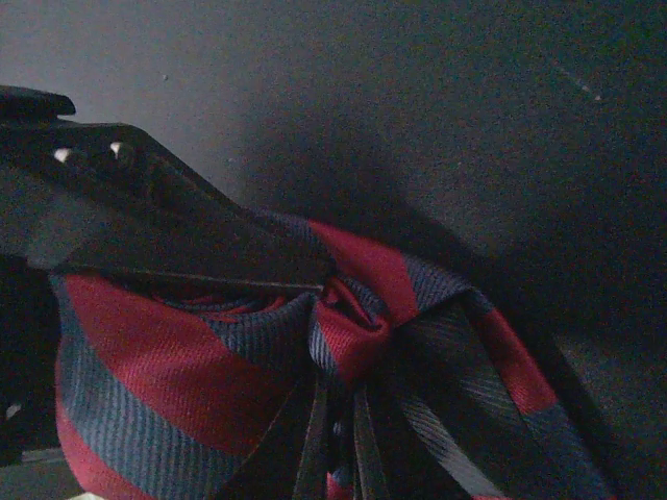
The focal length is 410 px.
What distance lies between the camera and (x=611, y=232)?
0.069m

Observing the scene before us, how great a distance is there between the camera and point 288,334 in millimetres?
88

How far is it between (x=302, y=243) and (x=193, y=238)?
27 millimetres

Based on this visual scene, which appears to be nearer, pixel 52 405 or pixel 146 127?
pixel 52 405

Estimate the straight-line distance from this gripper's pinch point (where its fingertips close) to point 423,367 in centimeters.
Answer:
2.0

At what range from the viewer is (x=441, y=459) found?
8.8cm

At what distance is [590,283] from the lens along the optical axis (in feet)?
0.240

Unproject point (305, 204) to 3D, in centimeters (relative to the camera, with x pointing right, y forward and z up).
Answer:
(-0.7, 11.6, 1.3)

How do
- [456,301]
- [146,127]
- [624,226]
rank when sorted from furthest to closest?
[146,127] → [456,301] → [624,226]

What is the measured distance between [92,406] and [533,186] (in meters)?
0.098

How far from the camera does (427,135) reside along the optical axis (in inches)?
3.46

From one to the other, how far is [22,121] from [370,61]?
0.300ft

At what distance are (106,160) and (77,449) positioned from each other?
0.074 meters

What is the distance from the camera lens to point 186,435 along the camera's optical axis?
8.2 centimetres

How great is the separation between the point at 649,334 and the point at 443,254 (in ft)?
0.129

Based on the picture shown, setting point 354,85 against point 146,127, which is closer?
point 354,85

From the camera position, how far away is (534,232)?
7.8 centimetres

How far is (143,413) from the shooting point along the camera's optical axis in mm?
81

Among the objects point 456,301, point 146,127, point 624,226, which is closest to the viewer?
point 624,226

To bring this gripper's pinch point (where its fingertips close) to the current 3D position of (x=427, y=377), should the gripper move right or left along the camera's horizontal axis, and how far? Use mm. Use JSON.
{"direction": "right", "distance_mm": 20}

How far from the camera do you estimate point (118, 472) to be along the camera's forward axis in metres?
0.082

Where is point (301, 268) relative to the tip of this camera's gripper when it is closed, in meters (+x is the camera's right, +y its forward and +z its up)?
(-0.009, 0.001, 0.029)

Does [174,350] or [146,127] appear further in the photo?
[146,127]

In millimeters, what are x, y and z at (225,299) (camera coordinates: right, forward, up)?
(-25, 97, -11)

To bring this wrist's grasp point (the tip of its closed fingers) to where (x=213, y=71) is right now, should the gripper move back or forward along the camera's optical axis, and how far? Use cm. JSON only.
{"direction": "forward", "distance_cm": 3.5}

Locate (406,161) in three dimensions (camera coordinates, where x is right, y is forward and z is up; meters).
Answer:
(0.018, 0.092, 0.020)

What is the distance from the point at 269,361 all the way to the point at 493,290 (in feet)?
0.162
